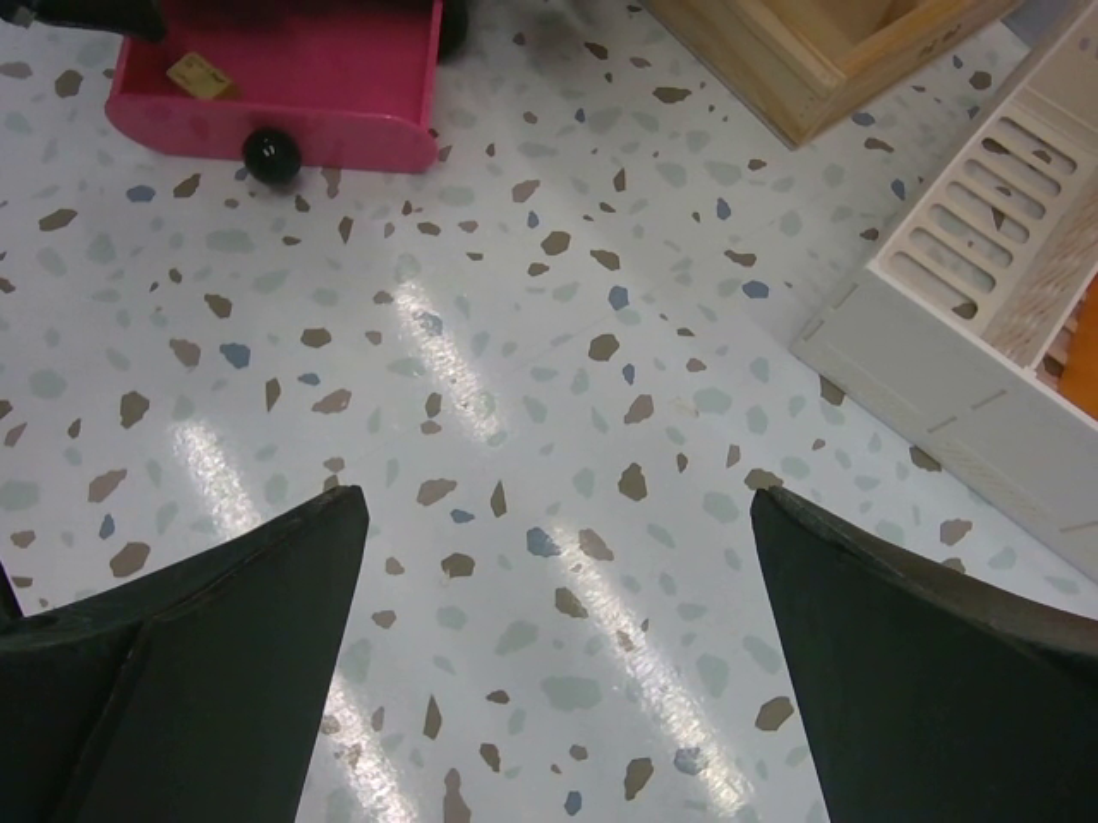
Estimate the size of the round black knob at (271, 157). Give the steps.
True size ≈ 3.0 cm
Edge pixels: (253, 176), (292, 137)
Apparent size = √((292 − 253)² + (176 − 137)²) = 55 px
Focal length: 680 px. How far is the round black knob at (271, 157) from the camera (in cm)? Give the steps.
Depth = focal length × true size ÷ apparent size = 680 × 3.0 ÷ 55 = 37.1 cm
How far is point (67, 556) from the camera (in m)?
0.318
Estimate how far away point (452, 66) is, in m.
0.431
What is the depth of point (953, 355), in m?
0.302
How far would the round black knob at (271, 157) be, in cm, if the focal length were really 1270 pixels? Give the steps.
Depth = focal length × true size ÷ apparent size = 1270 × 3.0 ÷ 55 = 69.3 cm
